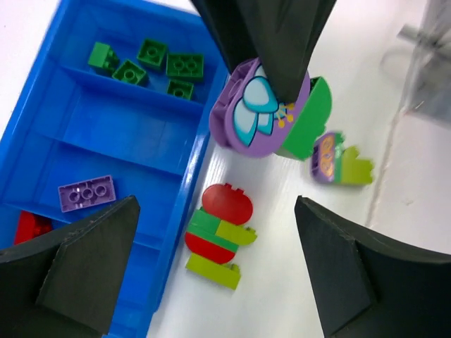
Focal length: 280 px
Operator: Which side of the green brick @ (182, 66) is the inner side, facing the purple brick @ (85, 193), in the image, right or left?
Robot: left
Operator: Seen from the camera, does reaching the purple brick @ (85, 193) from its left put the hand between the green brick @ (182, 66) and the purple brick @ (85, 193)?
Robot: no
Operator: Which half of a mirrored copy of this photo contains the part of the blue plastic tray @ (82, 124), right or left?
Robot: right
